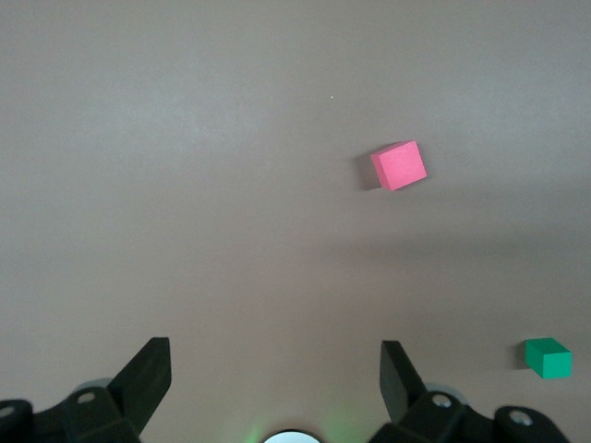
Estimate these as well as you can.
1. When adding a border on one side to centre the pink foam cube near (399, 165), which side gets the border, left or right?
A: right
B: left
A
2. If the pink foam cube near (399, 165) is dragged toward the green cube near (548, 357), which side of the pink foam cube near (399, 165) leads, right or left?
A: left
B: right
B
3. Trimming the image from the bottom edge upward, which of the green cube near (548, 357) or the pink foam cube near (399, 165) stays visible longer?
A: the green cube
B: the pink foam cube
B
